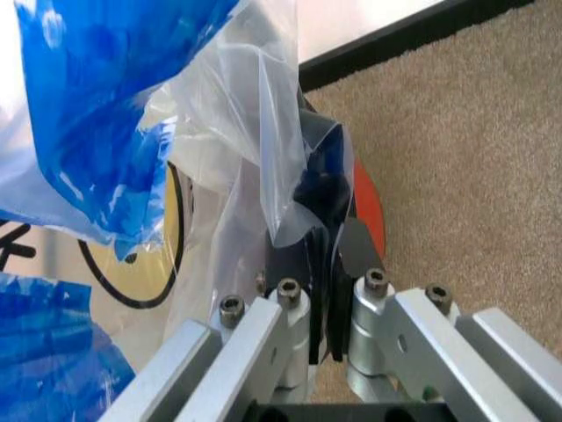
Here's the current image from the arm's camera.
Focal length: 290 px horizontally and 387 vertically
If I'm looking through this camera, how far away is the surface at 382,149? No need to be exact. Approx. 43 cm
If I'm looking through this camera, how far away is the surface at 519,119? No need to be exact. Approx. 36 cm
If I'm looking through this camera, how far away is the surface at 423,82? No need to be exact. Approx. 42 cm
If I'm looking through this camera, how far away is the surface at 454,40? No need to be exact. Approx. 41 cm
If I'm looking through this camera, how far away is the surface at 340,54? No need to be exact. Approx. 45 cm
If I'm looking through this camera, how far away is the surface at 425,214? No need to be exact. Approx. 39 cm
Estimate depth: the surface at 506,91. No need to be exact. Approx. 37 cm
